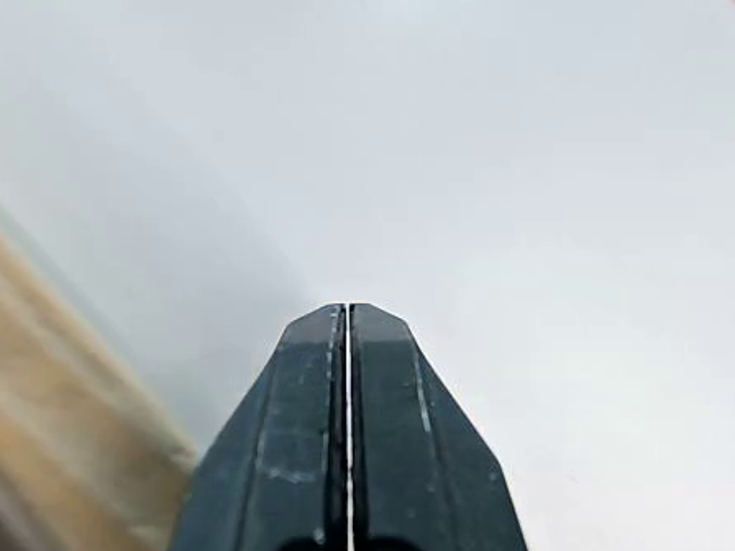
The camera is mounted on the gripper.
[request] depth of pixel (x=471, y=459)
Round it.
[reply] 6cm.
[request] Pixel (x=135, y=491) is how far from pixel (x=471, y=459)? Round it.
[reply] 6cm.
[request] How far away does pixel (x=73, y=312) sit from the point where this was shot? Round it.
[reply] 10cm.
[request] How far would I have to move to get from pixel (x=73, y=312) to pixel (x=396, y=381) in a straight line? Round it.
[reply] 7cm.
